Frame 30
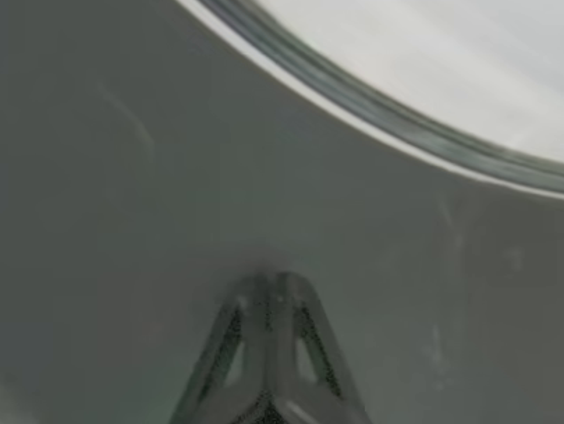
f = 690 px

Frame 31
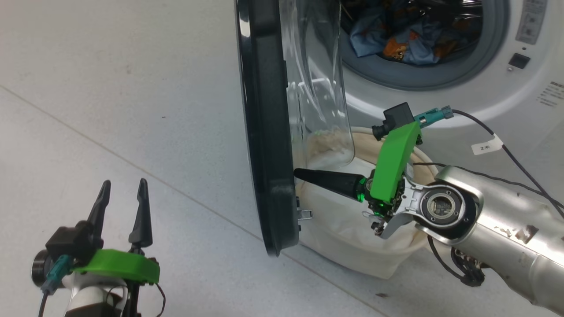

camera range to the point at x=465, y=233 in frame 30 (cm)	14
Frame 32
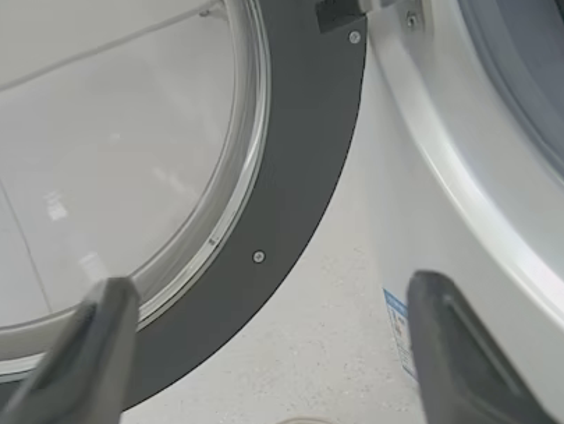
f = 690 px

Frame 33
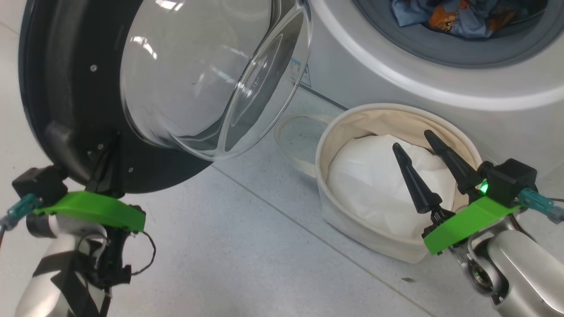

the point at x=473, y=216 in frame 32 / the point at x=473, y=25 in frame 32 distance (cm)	13
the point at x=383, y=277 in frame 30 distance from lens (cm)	14
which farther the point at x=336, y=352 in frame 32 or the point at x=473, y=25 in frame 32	point at x=336, y=352 in frame 32
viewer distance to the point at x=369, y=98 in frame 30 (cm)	13
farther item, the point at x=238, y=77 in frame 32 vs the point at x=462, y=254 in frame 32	point at x=462, y=254 in frame 32
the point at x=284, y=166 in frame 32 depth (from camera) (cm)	44
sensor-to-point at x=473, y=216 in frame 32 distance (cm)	45
